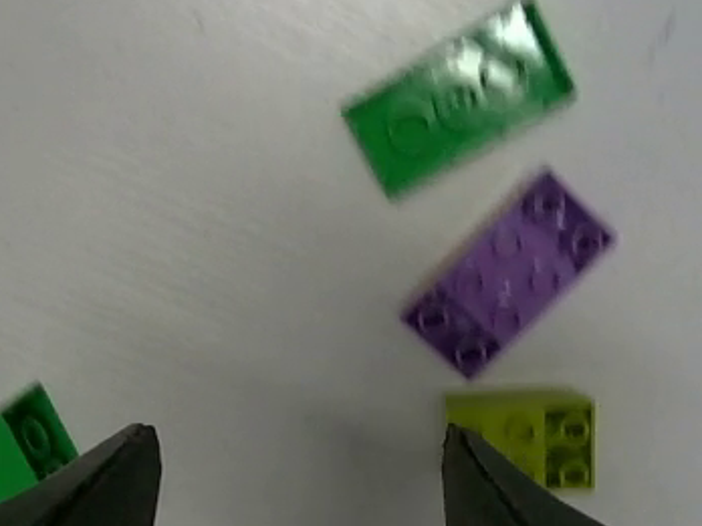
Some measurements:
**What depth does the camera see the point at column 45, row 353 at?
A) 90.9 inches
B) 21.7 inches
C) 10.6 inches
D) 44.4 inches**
C

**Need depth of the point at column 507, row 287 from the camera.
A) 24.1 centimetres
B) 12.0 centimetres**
A

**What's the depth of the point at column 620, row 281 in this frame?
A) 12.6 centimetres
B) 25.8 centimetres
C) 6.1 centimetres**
B

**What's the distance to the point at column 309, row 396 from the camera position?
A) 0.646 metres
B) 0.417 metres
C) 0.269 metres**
C

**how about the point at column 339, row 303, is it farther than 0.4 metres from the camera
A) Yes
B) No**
B

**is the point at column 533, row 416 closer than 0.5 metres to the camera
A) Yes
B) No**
A

